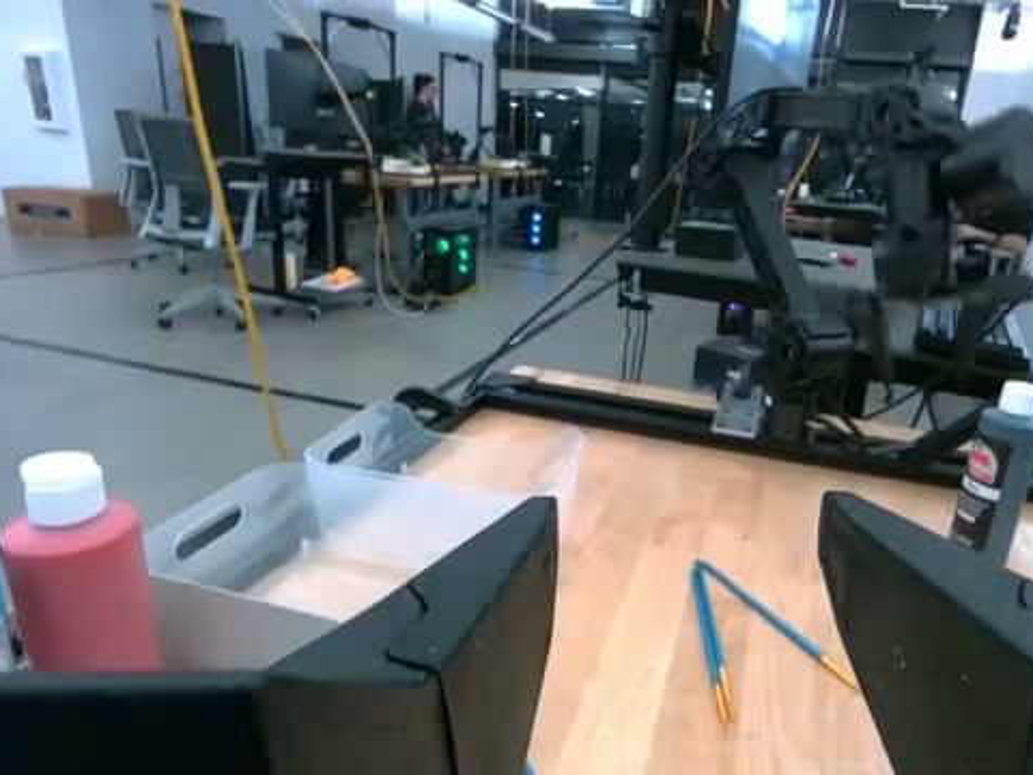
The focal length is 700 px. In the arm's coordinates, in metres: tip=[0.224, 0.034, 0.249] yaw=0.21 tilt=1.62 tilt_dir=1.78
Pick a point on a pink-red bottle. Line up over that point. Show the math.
Pink-red bottle: at (76, 541)
Where the gripper would land: below the picture
Error right in the picture ≈ -0.233 m
Error up in the picture ≈ 0.165 m
Picture right, in the arm's axes = (cos(yaw), sin(yaw)) = (cos(0.21), sin(0.21)) = (0.978, 0.208)
Picture up, in the arm's axes = (-sin(yaw), cos(yaw)) = (-0.208, 0.978)
Move = error right × picture right + error up × picture up = -0.233 × (0.978, 0.208) + 0.165 × (-0.208, 0.978) = (-0.262, 0.113) m
Target = tip + move = (0.224, 0.034) + (-0.262, 0.113) = (-0.038, 0.147) m
Length of the move = √((-0.262)² + 0.113²) = 0.285 m
Lined up before moving (within 0.02 m)? 0.285 ≥ 0.02, so no
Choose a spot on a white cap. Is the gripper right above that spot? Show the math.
White cap: at (61, 474)
Where the gripper would land: below the picture
Error right in the picture ≈ -0.241 m
Error up in the picture ≈ 0.172 m
Picture right, in the arm's axes = (cos(yaw), sin(yaw)) = (cos(0.21), sin(0.21)) = (0.978, 0.208)
Picture up, in the arm's axes = (-sin(yaw), cos(yaw)) = (-0.208, 0.978)
Move = error right × picture right + error up × picture up = -0.241 × (0.978, 0.208) + 0.172 × (-0.208, 0.978) = (-0.271, 0.118) m
Target = tip + move = (0.224, 0.034) + (-0.271, 0.118) = (-0.047, 0.152) m
Length of the move = √((-0.271)² + 0.118²) = 0.296 m
Lined up (within 0.02 m)? 0.296 ≥ 0.02, so no
